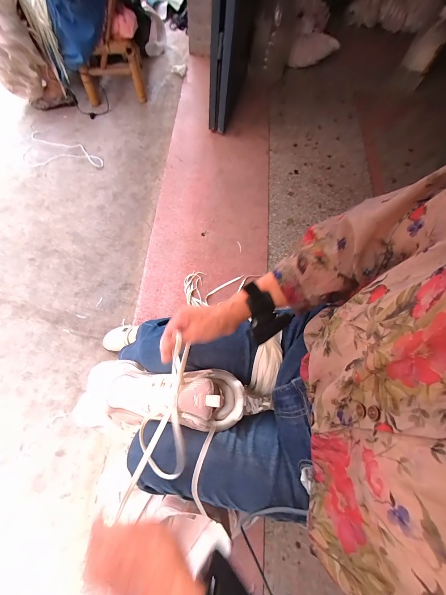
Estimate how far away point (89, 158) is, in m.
1.174
